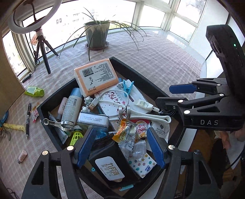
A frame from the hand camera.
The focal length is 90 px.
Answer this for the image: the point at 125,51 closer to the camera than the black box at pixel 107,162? no
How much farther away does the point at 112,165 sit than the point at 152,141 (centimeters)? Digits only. 6
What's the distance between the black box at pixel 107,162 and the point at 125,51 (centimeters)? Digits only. 49
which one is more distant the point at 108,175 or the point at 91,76 point at 91,76
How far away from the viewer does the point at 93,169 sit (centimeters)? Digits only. 17
